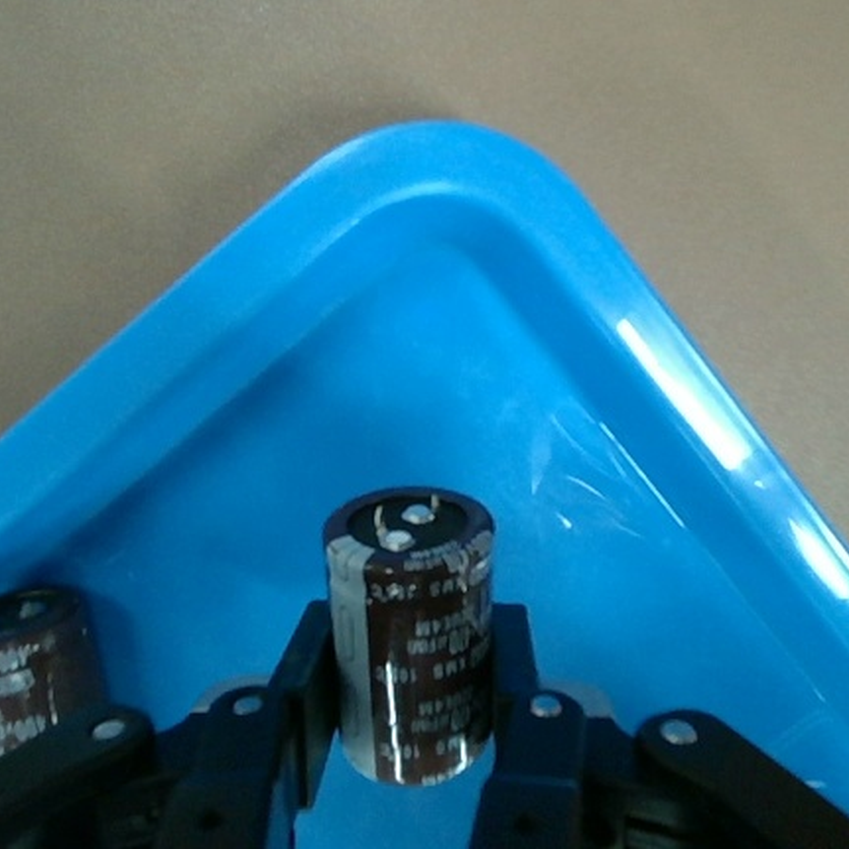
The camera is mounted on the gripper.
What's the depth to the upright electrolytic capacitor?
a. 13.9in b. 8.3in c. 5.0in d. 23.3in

c

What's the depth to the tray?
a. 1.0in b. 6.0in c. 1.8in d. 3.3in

b

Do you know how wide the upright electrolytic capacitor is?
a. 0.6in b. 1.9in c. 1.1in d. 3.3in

c

